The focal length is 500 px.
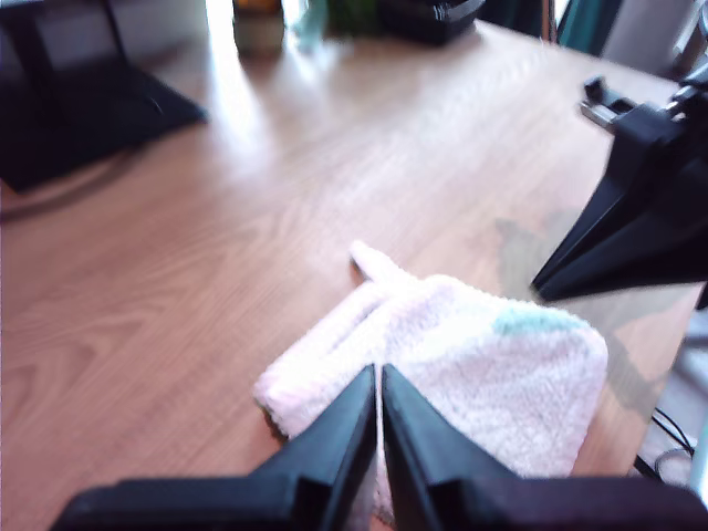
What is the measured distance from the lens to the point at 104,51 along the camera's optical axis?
551mm

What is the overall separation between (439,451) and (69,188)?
16.08 inches

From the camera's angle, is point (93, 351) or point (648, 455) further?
point (648, 455)

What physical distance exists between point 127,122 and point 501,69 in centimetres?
42.7

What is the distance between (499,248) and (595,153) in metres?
0.188

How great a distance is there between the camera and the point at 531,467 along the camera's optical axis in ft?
0.750

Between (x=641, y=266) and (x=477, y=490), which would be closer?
(x=477, y=490)

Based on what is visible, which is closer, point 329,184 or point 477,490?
point 477,490

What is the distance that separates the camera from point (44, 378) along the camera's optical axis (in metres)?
0.277

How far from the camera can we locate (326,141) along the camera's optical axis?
474 mm

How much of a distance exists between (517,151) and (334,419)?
436 mm

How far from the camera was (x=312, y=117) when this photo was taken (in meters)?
0.503

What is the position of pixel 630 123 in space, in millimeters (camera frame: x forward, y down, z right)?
(220, -65, 117)

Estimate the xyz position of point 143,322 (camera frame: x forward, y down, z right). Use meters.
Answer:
(0.309, 0.031, -0.134)

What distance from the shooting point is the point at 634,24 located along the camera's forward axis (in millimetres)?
1638

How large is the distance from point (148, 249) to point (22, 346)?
3.89 inches

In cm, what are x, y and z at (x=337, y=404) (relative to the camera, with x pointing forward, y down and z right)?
(10.6, 2.8, -0.5)

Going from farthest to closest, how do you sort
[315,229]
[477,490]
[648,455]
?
[648,455]
[315,229]
[477,490]

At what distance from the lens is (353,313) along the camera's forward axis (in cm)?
30.8

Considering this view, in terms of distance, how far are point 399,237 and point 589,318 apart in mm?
143

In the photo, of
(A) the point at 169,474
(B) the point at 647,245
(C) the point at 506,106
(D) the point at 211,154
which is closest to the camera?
(B) the point at 647,245

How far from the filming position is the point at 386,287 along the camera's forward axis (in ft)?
1.065

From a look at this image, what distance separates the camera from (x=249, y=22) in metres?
0.575
